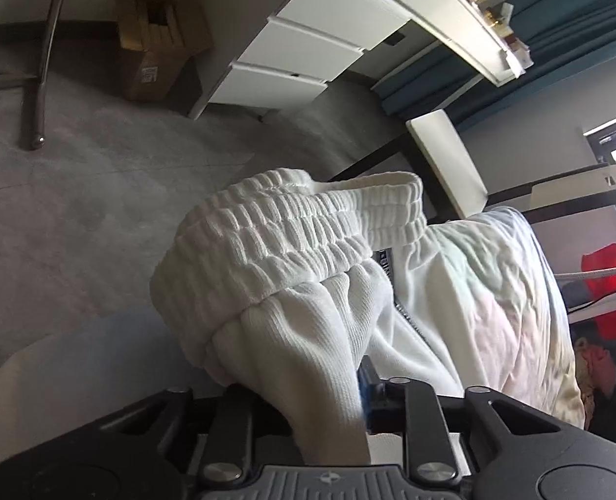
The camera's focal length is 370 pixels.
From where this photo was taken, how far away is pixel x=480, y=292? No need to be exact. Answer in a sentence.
I'd say 0.43 m.
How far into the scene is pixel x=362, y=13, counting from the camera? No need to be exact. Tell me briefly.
0.81 m or so.
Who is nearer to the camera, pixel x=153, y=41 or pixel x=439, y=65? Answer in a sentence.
That would be pixel x=153, y=41.
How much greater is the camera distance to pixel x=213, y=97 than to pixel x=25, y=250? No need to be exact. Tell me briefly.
About 0.33 m further away.
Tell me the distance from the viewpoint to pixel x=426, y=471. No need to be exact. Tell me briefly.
About 0.06 m.
